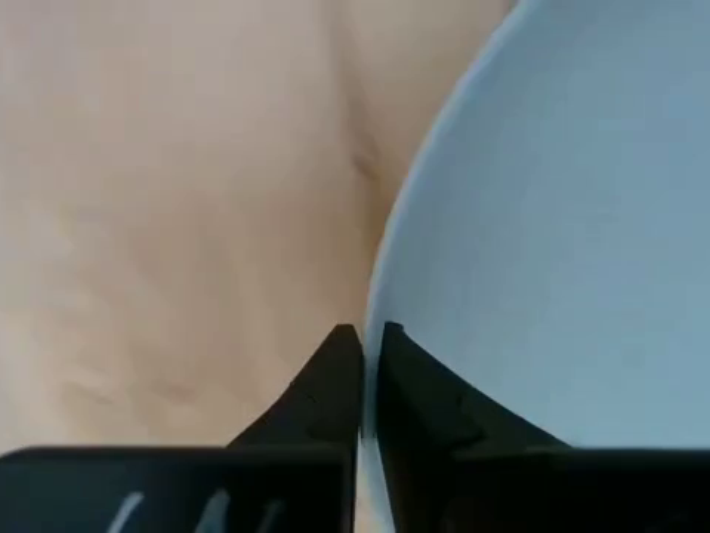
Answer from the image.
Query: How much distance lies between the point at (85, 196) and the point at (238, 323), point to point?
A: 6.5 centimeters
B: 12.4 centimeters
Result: A
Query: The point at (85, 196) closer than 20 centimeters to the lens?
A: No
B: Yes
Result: B
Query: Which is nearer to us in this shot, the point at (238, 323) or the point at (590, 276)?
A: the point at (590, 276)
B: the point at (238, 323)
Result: A
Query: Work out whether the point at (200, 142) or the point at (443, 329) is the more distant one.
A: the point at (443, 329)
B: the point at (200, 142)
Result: B
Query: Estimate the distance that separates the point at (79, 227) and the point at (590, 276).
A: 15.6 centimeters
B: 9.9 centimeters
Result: A
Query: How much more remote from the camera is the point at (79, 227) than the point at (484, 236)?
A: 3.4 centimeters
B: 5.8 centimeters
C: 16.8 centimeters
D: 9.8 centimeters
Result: A
